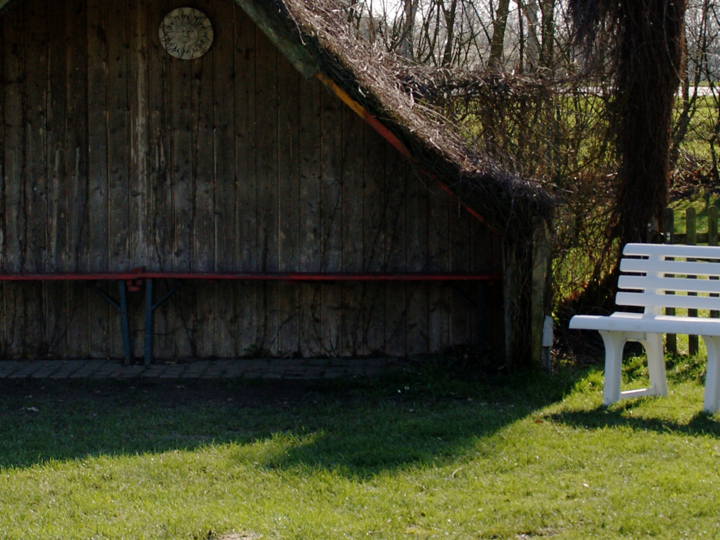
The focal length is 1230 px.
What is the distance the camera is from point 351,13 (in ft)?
35.0

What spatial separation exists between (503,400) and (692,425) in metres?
1.25

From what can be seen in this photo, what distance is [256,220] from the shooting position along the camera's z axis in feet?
31.1

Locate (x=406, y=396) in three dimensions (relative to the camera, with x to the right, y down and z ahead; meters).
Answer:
(0.30, 0.82, 8.16)

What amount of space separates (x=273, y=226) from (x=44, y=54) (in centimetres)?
224

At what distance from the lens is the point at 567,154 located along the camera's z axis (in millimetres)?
9865

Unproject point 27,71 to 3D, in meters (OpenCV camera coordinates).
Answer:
(-2.59, -1.55, 9.32)

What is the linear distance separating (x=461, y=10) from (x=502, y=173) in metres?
12.3

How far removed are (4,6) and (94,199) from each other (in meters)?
1.97

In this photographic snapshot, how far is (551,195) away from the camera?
27.7 feet

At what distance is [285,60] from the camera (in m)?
9.30

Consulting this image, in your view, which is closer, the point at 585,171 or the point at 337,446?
the point at 337,446

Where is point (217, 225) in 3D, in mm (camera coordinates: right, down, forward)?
(-1103, -349, 9464)

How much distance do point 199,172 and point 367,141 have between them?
132 centimetres

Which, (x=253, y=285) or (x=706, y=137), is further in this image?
(x=706, y=137)

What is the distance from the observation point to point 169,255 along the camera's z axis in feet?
31.1

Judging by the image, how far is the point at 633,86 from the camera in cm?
941

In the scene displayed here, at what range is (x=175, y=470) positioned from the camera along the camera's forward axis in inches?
243

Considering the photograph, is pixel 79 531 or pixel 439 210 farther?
pixel 439 210

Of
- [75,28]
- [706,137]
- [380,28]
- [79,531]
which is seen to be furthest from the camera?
[706,137]

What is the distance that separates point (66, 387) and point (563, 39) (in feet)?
15.6

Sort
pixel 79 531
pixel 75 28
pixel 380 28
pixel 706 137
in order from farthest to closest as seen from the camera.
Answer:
pixel 706 137, pixel 380 28, pixel 75 28, pixel 79 531

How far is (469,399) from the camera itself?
26.4 ft
